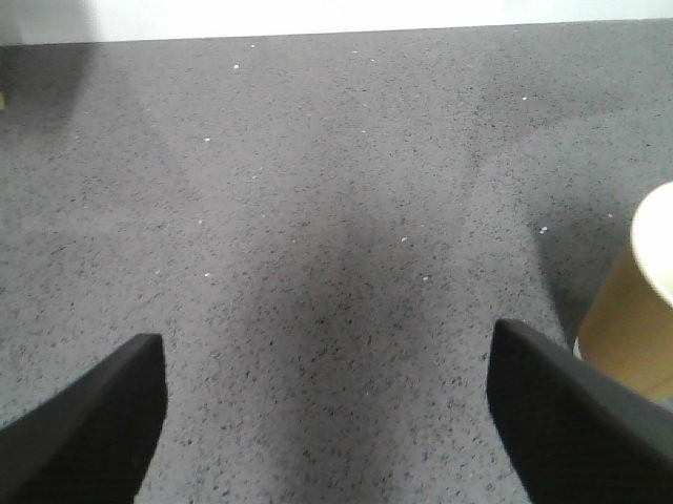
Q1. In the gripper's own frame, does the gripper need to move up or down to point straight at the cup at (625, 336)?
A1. down

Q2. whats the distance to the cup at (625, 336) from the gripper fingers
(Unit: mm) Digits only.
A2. 236

